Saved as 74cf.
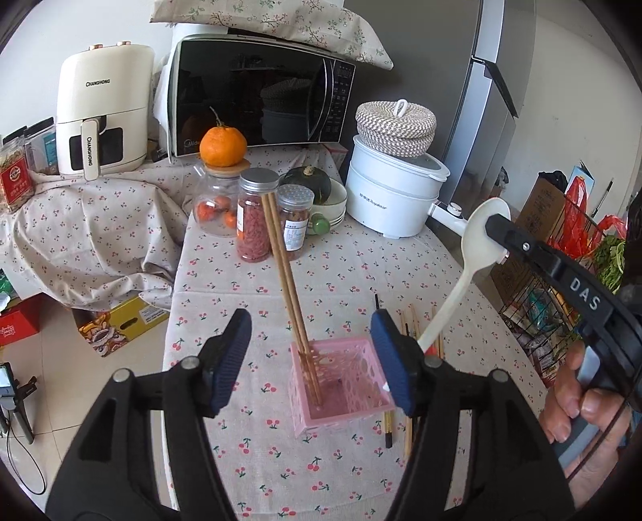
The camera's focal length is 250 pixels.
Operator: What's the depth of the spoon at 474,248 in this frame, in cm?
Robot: ~15.2 centimetres
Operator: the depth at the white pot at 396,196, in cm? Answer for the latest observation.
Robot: ~46.4 centimetres
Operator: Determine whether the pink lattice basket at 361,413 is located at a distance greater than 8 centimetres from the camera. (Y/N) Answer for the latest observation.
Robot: Y
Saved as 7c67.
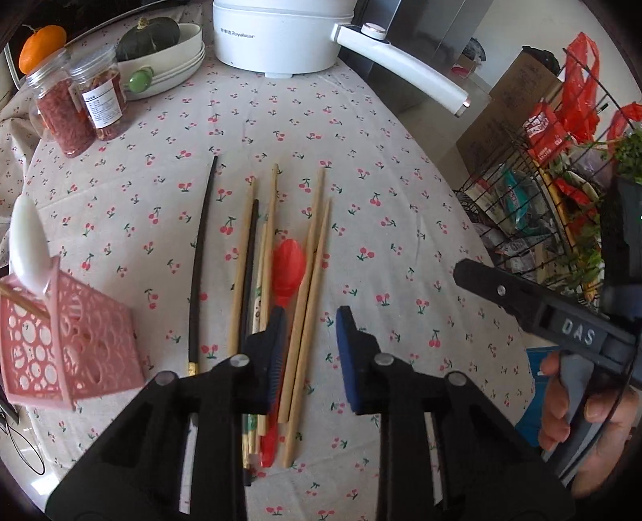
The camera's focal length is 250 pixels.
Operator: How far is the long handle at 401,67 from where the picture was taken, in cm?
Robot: ~23.9 centimetres
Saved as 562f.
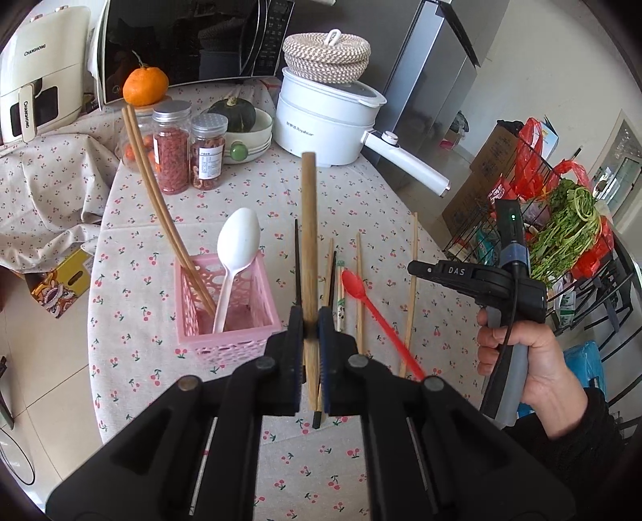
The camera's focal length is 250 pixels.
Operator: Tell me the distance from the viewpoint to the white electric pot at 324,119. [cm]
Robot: ~42.1 centimetres
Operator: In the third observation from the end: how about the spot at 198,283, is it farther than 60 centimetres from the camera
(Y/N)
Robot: N
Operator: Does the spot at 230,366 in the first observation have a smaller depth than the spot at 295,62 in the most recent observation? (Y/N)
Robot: Y
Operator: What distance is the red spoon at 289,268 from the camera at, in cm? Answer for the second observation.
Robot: ~19.4 centimetres
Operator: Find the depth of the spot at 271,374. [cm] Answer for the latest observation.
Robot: ~7.2 centimetres
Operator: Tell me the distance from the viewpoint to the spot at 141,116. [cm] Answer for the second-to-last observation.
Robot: ~23.2 centimetres
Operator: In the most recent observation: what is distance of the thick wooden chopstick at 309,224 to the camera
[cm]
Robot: ~11.5 centimetres
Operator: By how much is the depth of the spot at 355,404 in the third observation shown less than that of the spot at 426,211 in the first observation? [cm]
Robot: 43.6 centimetres
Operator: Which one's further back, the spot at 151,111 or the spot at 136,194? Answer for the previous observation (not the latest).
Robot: The spot at 151,111
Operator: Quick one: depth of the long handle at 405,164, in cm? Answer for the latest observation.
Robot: ~45.4 centimetres
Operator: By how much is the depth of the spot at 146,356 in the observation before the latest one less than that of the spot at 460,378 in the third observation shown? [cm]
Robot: 12.3 centimetres
